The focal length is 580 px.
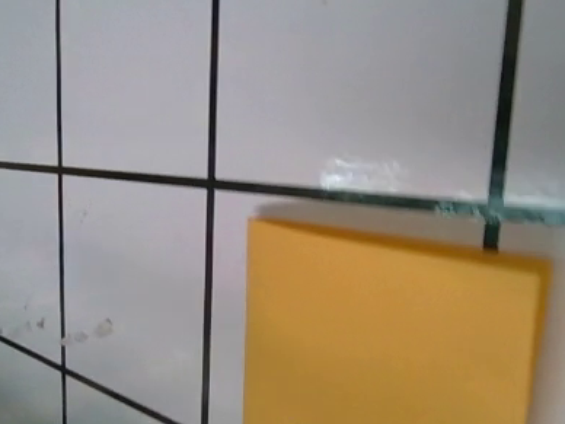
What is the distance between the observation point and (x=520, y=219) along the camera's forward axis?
146 mm

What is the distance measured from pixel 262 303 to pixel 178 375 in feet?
0.19

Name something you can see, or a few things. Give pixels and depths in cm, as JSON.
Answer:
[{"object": "paper", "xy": [395, 344], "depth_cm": 16.4}]

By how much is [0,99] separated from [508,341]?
0.27 m

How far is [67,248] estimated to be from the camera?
26.9 cm

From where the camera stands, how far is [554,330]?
0.14m

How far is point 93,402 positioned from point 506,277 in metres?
0.20

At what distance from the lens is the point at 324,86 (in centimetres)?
17.8

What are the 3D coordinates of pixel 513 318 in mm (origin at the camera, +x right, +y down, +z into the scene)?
(56, 26, 143)

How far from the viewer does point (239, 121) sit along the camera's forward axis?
199 millimetres

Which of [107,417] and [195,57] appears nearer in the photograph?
[195,57]

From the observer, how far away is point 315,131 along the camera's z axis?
0.18 meters

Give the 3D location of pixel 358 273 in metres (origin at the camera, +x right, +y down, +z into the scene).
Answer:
(0.022, 0.018, 0.169)

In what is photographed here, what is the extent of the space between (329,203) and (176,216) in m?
0.07

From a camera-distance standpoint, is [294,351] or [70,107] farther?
[70,107]

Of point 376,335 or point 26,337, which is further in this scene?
point 26,337

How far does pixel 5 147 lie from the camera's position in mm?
298

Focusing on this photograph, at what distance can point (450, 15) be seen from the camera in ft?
0.51
